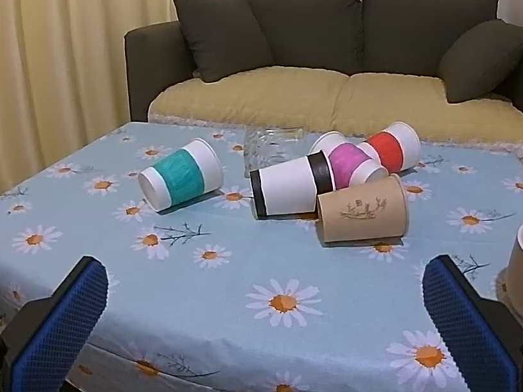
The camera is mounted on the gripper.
[INFO] max dimension of the teal-sleeved cup at (182, 181) (cm): 10.3
[INFO] width (the teal-sleeved cup at (182, 181)) (cm): 6.8
[INFO] shallower of the black-banded white cup at (293, 185) and the red-sleeved cup at (395, 146): black-banded white cup
[INFO] estimated 3D distance, the red-sleeved cup at (395, 146) to the pink-sleeved cup at (353, 164) (cm): 9.5
[INFO] the brown cup at (363, 218) longest dimension (cm): 9.1
[INFO] more distant of the brown cup at (363, 218) / the pink-sleeved cup at (353, 164): pink-sleeved cup
